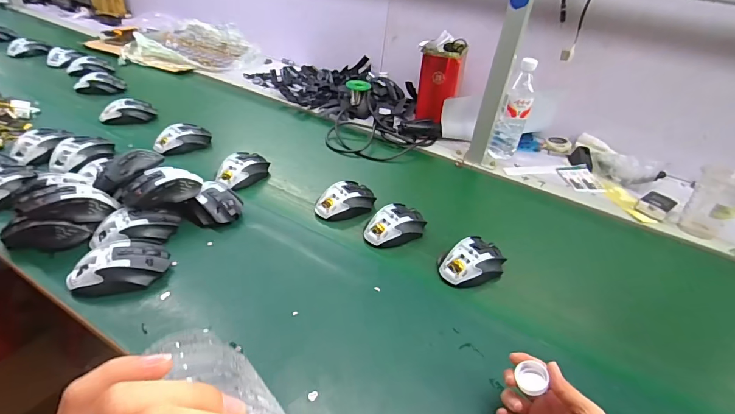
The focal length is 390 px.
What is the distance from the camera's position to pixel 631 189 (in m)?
0.889

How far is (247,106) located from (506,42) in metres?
0.668

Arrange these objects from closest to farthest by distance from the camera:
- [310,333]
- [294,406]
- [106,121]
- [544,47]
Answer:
[294,406]
[310,333]
[106,121]
[544,47]

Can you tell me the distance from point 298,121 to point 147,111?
0.349 metres

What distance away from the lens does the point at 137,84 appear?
1070 mm

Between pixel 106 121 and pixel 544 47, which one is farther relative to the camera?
pixel 544 47

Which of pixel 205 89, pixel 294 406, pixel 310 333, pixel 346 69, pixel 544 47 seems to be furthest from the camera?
pixel 346 69

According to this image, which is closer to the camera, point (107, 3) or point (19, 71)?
point (19, 71)

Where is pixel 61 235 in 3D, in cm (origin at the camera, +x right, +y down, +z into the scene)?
(-43.8, 4.1, 55.5)

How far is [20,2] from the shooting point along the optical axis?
1.540 meters

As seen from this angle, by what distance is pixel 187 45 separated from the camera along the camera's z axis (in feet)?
4.301

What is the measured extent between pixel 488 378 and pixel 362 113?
0.723 metres

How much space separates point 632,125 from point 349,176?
69.5 centimetres

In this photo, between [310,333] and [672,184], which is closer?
[310,333]

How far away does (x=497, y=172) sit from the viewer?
34.29 inches

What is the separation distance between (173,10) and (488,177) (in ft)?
4.644

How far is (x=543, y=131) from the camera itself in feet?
3.504

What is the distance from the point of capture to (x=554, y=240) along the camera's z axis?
2.727 ft

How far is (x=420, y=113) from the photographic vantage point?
99.8cm

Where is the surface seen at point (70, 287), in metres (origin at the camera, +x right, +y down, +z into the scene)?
(-0.375, 0.101, 0.491)

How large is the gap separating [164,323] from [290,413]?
0.653 ft

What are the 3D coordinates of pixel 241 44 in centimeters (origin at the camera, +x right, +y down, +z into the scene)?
(-44.5, -57.1, 136.8)

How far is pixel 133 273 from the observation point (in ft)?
1.672
